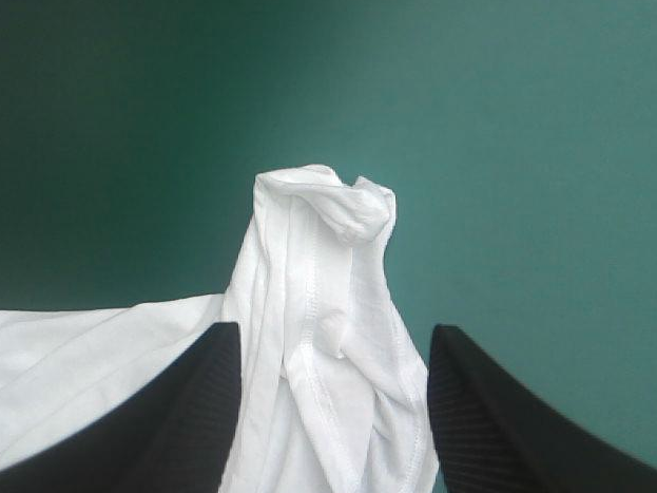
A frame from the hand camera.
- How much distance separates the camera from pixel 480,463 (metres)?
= 0.088
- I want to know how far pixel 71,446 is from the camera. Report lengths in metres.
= 0.072
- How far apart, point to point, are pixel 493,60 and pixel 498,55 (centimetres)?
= 0.5
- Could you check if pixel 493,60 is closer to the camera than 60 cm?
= yep
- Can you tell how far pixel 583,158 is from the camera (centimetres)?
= 33.1
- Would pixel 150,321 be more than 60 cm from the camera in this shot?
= nope
